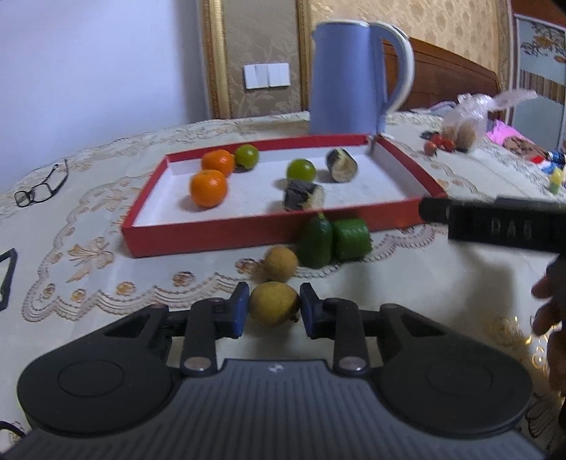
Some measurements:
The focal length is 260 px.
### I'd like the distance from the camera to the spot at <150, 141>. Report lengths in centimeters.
54

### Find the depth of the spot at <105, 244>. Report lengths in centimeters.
24

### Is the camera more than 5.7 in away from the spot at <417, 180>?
yes

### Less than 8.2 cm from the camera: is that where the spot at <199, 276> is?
no

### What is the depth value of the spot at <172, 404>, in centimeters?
5

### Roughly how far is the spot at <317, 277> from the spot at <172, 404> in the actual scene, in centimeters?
16

